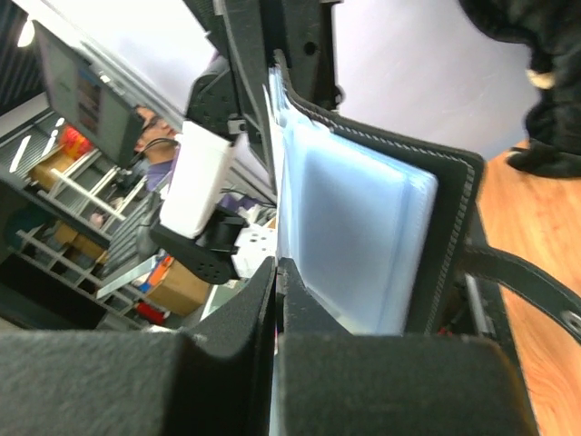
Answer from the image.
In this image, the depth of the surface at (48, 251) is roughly 428 centimeters.
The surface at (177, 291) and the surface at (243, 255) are 384 centimeters apart.
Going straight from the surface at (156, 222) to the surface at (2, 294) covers 393 centimeters.
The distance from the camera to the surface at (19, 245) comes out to 419 centimeters.
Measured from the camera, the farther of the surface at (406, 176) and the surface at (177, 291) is the surface at (177, 291).
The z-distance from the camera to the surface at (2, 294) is 353 centimeters.
